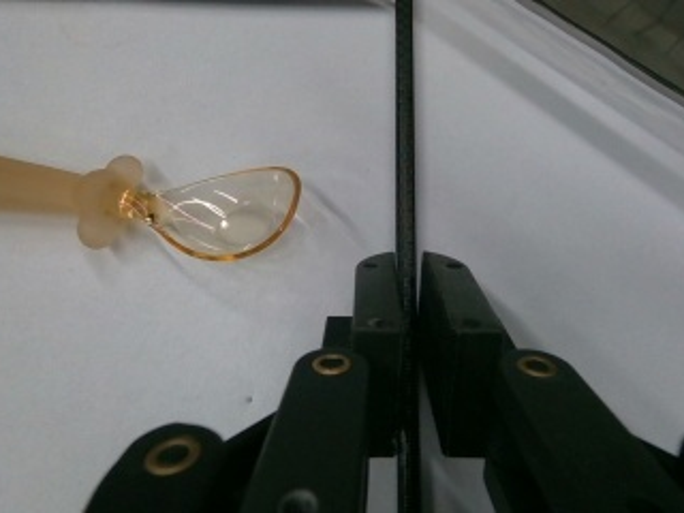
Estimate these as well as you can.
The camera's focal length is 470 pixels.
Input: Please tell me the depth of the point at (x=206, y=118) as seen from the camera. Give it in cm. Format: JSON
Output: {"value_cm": 14.1}
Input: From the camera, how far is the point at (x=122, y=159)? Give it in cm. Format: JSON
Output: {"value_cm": 13.3}
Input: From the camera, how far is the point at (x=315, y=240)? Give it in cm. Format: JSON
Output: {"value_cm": 12.1}
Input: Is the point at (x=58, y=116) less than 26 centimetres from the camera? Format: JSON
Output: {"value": true}
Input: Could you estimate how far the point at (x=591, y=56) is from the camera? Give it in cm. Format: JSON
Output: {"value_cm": 13.9}
